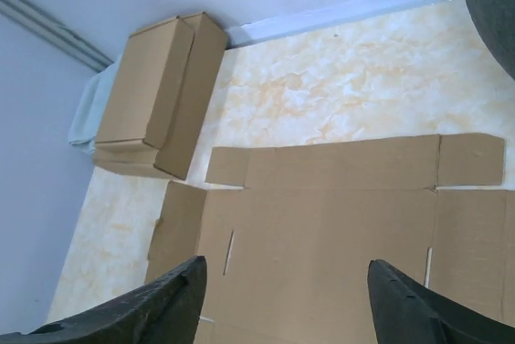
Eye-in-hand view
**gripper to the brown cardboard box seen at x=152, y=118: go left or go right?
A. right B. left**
B.

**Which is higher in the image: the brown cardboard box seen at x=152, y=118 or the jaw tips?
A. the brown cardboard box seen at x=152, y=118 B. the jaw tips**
A.

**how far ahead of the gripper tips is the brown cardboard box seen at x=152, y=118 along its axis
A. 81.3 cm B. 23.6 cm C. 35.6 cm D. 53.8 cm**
C.

